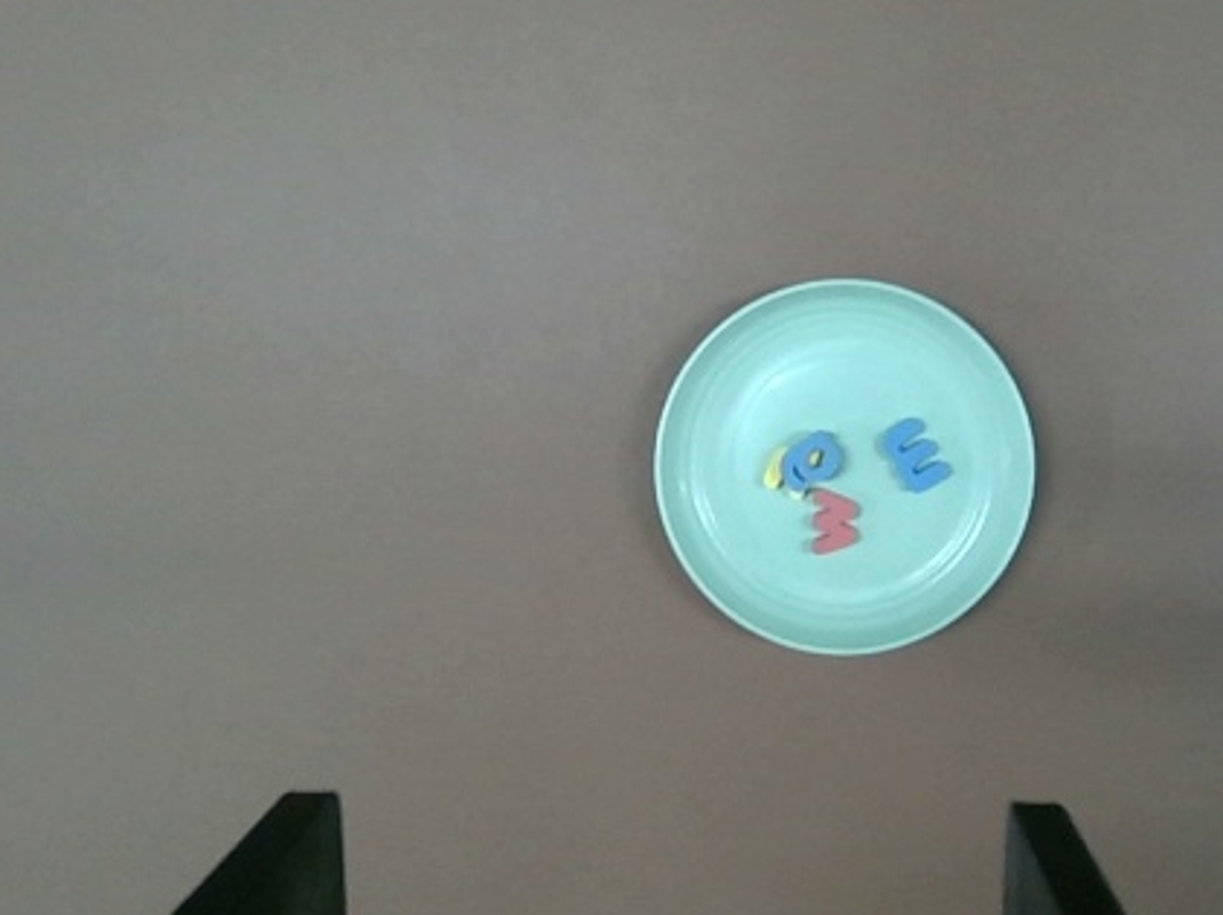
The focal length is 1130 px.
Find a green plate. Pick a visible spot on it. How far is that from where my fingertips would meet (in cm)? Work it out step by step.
Where the fingertips would meet: at (676, 859), depth ≈ 16.4 cm
Green plate: at (843, 361), depth ≈ 60.9 cm
Forward = object depth − fingertip depth = 60.9 − 16.4 = 44.5 cm
Right of the fingertips ≈ 6.3 cm
Down from the fingertips ≈ -10.1 cm
Straight-line distance = √(forward² + right² + down²) = √(44.5² + 6.3² + (-10.1)²) = 46.1 cm
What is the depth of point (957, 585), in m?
0.600
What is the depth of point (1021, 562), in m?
0.618
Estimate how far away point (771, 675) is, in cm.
63.2
